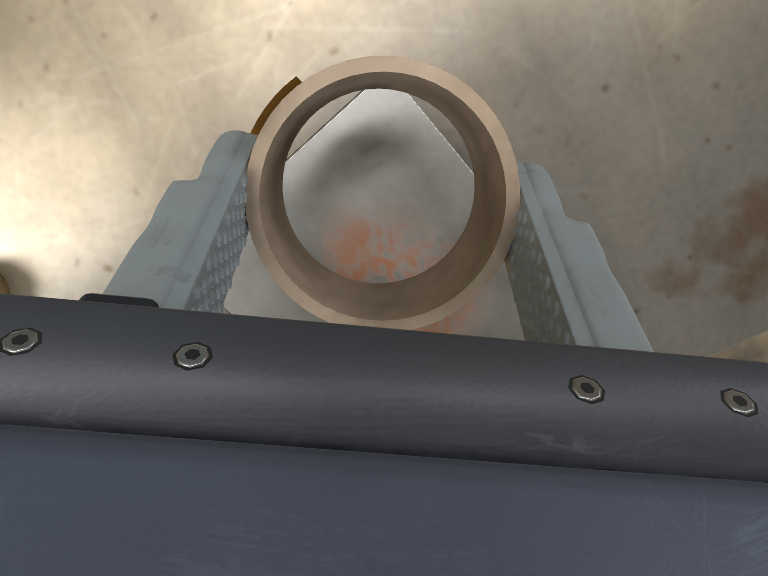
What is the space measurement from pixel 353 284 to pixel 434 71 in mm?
73

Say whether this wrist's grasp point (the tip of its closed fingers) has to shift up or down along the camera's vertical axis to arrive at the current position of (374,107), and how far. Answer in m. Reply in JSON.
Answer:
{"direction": "up", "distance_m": 0.037}

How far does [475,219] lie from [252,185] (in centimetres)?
7.0

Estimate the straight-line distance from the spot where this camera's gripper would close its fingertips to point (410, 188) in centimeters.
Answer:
6.2

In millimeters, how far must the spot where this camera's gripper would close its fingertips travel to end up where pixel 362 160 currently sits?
61

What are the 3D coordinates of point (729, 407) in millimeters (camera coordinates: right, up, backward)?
(45, -16, -75)

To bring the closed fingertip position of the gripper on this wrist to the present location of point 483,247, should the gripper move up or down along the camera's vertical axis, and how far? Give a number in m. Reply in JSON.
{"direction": "down", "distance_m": 0.019}

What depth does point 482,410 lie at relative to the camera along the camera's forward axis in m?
0.07

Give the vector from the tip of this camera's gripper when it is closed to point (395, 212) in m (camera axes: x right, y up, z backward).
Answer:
(0.005, -0.001, -0.063)

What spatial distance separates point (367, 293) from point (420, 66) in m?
0.07

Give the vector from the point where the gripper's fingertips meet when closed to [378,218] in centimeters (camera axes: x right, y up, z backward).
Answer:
(-0.2, -0.3, -6.3)

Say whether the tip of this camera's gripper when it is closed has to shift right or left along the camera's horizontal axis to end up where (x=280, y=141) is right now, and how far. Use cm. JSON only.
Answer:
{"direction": "left", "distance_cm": 2.7}

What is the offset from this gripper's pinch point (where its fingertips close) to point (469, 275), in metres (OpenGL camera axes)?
(0.023, -0.027, 0.008)

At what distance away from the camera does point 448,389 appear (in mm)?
72

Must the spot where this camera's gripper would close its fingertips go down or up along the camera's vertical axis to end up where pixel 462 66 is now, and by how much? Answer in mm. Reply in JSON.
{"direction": "up", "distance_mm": 56}

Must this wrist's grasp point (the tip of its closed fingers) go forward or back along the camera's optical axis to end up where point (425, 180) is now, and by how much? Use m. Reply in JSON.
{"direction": "forward", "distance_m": 0.061}

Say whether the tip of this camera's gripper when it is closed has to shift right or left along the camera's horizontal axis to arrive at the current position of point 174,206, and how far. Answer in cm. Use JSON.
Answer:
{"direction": "left", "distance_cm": 4.3}

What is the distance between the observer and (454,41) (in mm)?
221

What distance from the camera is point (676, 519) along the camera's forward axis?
60 mm

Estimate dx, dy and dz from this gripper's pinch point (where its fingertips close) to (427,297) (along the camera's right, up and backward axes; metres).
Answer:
(0.013, -0.033, 0.000)
